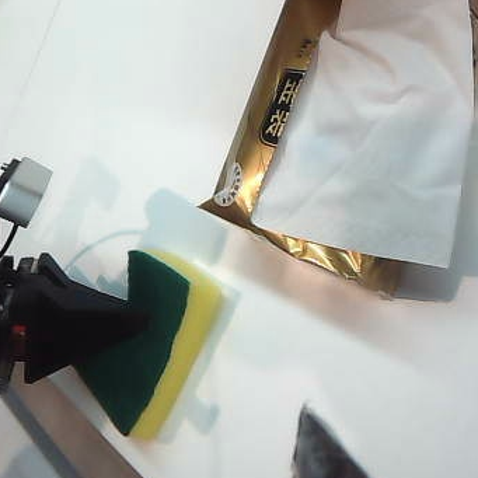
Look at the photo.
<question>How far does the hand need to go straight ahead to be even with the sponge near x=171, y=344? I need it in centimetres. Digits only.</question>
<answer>22.1</answer>
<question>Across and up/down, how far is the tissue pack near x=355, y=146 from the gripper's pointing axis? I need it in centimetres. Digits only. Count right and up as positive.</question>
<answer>(9.7, -5.9)</answer>
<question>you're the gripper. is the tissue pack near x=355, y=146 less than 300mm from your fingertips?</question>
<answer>yes</answer>
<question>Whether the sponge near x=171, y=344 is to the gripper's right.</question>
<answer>yes</answer>
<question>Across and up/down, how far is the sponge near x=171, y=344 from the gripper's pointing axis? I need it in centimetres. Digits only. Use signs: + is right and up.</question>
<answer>(1.7, -21.7)</answer>
